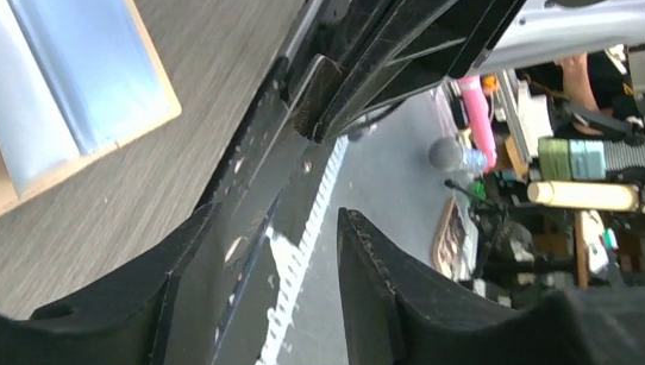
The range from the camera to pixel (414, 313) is 7.0 centimeters.
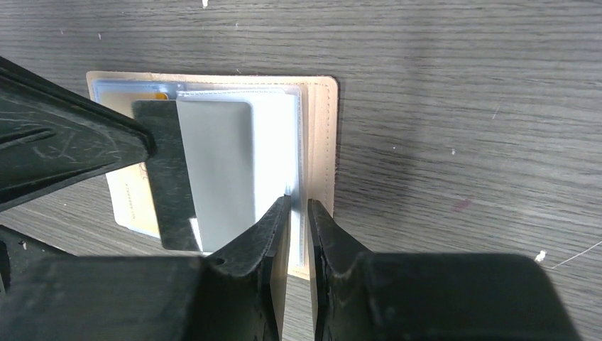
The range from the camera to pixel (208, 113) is 14.4 centimeters.
